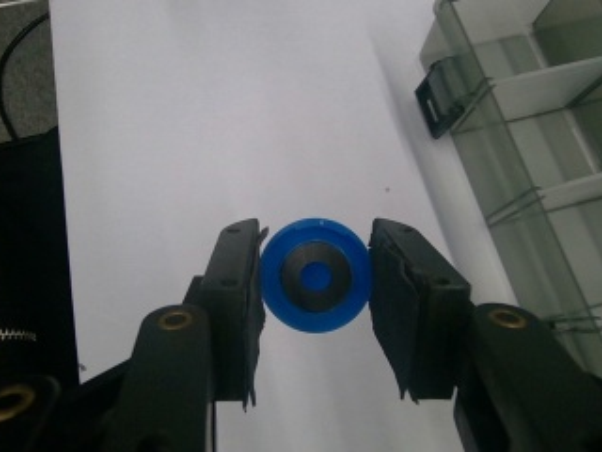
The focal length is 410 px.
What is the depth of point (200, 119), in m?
0.206
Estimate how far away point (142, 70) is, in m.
0.214
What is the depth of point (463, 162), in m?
0.195
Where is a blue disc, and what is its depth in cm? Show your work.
Pixel: (315, 230)
Edges: (316, 219), (316, 332)
Span in pixels = 332 - 219 = 113 px
Physical span ~ 2.5 cm
Depth = focal length * physical span / span in pixels = 410 * 2.5 / 113 = 9.1 cm
